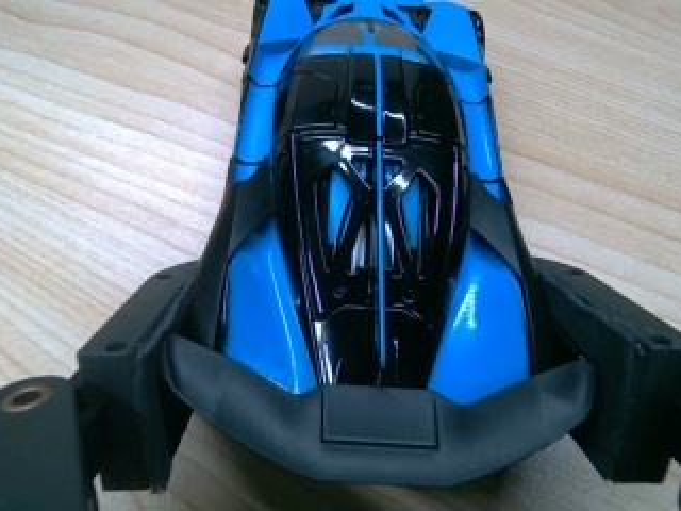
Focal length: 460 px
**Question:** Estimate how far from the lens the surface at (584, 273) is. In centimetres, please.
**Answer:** About 8.5 cm.

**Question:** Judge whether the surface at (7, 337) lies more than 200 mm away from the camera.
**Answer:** No.

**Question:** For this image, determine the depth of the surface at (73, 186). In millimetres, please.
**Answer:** About 125 mm.

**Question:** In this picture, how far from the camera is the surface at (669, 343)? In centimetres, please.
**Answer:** About 6.2 cm.

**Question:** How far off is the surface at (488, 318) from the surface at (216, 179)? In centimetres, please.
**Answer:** About 8.7 cm.

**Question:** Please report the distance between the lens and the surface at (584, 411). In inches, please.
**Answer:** About 2.4 in.

